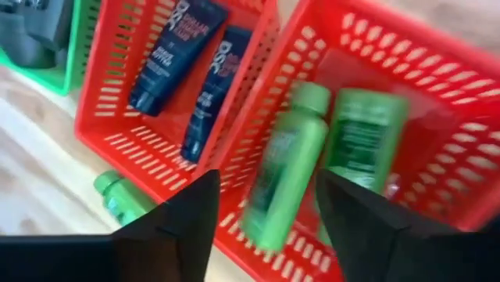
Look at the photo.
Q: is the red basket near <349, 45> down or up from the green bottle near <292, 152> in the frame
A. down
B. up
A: B
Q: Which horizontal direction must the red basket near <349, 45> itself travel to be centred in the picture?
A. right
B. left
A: B
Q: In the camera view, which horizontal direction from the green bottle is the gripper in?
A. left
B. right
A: A
